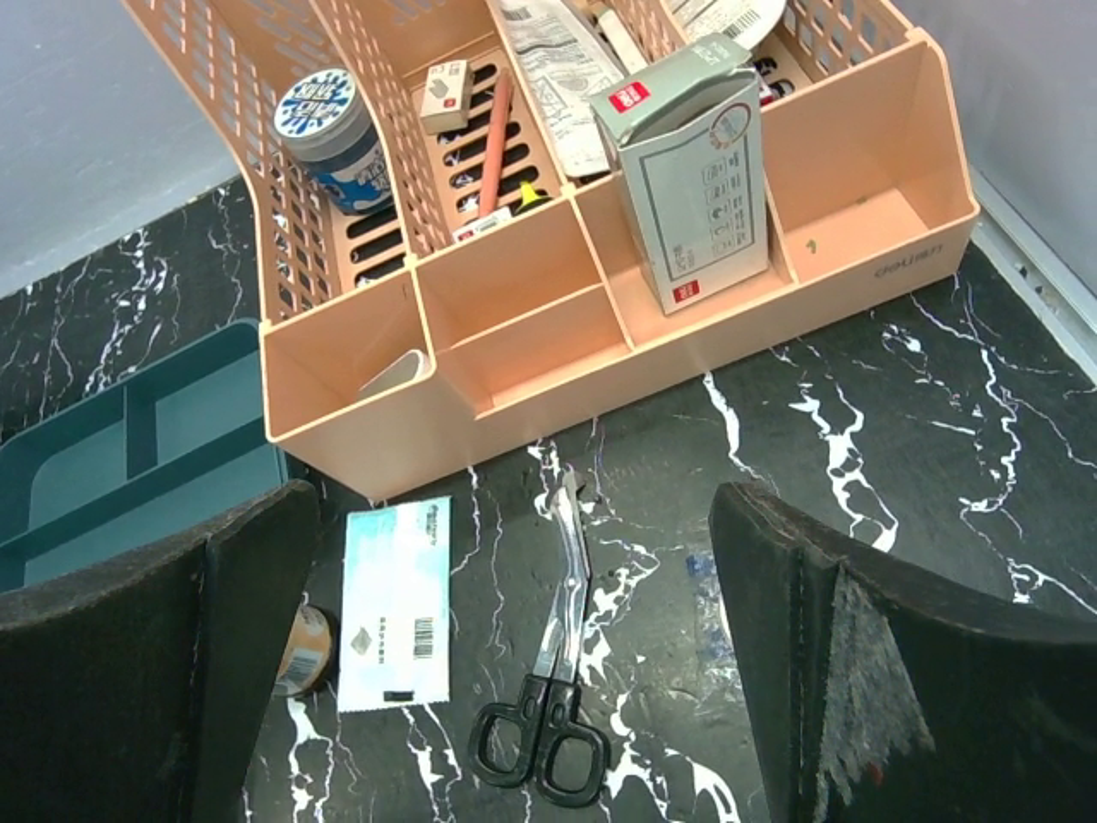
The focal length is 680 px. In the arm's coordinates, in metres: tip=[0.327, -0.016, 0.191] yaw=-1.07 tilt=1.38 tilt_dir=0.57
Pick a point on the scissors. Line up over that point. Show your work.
Scissors: pixel (545, 710)
Going straight down, the gripper lands at: (655, 632)
Gap right in the picture ≈ -0.050 m
Gap up in the picture ≈ -0.031 m
Picture right, in the arm's axes = (cos(yaw), sin(yaw)) = (cos(-1.07), sin(-1.07)) = (0.480, -0.877)
Picture up, in the arm's axes = (-sin(yaw), cos(yaw)) = (0.877, 0.480)
Move = gap right · picture right + gap up · picture up = -0.050 · (0.480, -0.877) + (-0.031) · (0.877, 0.480) = (-0.051, 0.029) m
New position = tip + move = (0.327, -0.016) + (-0.051, 0.029) = (0.276, 0.013) m
Distance to move = √((-0.051)² + 0.029²) = 0.059 m
Lined up before the move (within 0.02 m)? 0.059 ≥ 0.02, so no
